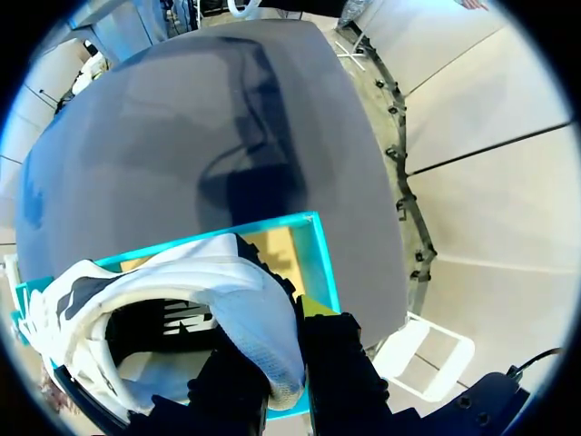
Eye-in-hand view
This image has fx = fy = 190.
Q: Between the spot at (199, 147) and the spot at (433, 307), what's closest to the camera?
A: The spot at (199, 147)
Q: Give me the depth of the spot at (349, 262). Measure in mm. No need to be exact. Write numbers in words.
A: Three hundred fifty-three millimetres
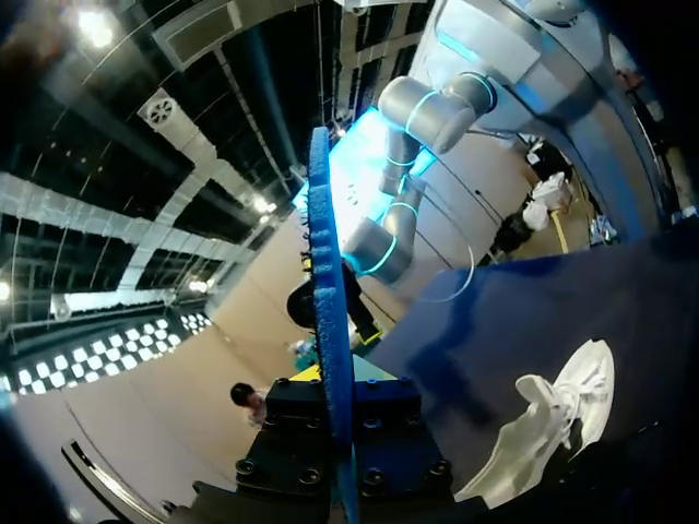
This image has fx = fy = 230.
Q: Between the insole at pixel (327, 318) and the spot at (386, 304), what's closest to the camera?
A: The insole at pixel (327, 318)
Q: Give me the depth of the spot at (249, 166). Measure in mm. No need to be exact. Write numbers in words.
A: Five thousand thirty millimetres
